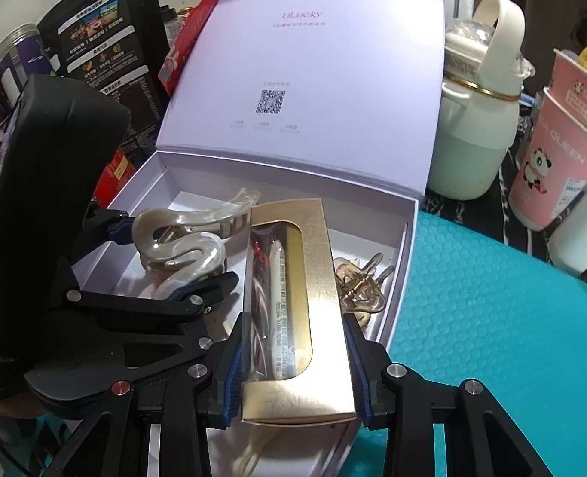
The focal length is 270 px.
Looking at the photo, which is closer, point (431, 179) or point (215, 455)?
point (215, 455)

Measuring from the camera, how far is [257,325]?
9.3cm

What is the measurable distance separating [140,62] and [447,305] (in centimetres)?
34.1

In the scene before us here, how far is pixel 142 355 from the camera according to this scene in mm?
84

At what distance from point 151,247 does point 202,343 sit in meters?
0.075

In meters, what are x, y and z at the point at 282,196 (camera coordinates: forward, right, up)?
(0.193, -0.008, 0.031)

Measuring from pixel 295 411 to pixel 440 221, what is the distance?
0.614 ft

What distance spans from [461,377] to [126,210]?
0.949 ft

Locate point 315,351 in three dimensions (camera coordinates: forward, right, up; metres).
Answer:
(0.083, 0.007, -0.038)

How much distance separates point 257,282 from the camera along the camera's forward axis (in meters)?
0.104

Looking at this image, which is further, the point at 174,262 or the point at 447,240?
the point at 447,240

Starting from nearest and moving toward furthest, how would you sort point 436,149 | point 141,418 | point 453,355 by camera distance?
point 141,418 → point 453,355 → point 436,149

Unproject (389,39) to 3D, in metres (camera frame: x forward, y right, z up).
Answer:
(0.138, 0.066, 0.140)

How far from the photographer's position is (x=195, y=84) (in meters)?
0.192

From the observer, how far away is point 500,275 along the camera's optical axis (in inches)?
6.37

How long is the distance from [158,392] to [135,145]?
26.6 cm

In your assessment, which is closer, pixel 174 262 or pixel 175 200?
pixel 174 262

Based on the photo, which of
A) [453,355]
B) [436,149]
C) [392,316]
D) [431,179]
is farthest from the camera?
[431,179]

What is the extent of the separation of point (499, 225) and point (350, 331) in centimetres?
21.6

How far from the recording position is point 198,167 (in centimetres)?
20.6

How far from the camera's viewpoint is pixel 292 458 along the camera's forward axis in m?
0.118

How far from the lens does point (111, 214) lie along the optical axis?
142 mm

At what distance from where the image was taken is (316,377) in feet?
0.254
